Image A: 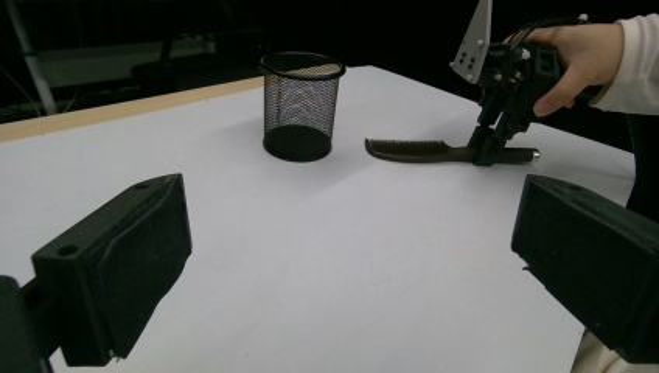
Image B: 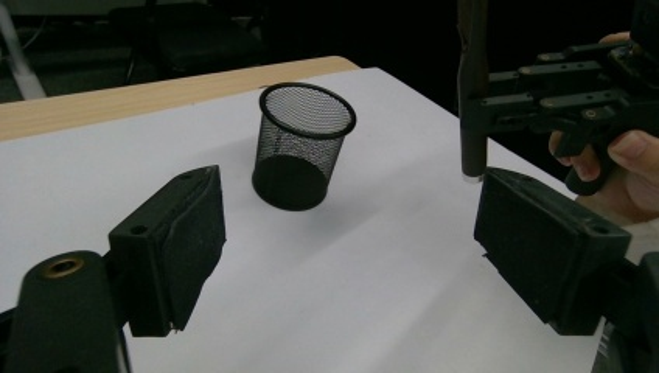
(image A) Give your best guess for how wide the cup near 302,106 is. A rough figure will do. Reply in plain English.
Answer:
Close to 0.07 m.
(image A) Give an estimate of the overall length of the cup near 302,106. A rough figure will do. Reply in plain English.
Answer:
It's 0.13 m long.
